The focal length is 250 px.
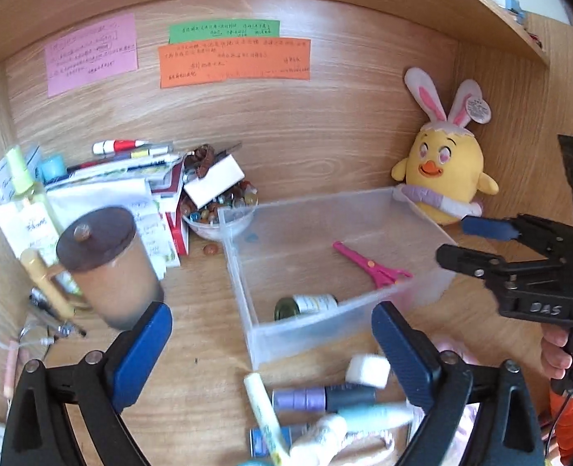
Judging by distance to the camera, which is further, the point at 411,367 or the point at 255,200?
the point at 255,200

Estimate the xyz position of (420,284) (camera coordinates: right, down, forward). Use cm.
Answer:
(13.4, 5.0, 22.4)

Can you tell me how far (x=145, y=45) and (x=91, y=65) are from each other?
0.082 meters

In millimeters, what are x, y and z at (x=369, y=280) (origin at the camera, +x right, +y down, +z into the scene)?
(106, 60, 310)

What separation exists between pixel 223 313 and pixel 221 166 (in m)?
0.173

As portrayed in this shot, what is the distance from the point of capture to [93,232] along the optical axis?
0.185 metres

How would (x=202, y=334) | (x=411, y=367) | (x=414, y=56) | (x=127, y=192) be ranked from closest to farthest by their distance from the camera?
(x=411, y=367) < (x=127, y=192) < (x=202, y=334) < (x=414, y=56)

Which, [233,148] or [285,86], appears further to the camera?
[233,148]

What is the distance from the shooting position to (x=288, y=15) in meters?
0.251

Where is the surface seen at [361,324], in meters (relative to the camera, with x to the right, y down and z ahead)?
(0.076, 0.091, 0.235)

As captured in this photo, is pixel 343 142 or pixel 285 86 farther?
pixel 343 142

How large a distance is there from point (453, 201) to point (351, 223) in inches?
6.72

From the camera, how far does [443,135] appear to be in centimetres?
33.7

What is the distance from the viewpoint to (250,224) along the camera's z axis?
0.312 m

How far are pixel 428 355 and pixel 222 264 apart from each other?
11.25 inches

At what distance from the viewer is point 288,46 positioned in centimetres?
28.3

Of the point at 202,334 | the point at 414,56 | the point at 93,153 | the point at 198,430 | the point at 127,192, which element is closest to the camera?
the point at 198,430

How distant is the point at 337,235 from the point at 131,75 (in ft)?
1.210

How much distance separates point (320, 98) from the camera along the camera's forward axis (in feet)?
1.136

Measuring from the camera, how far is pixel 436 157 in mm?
349

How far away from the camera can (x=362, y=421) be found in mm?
165

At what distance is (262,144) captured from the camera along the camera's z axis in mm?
367

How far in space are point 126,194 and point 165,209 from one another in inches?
2.34
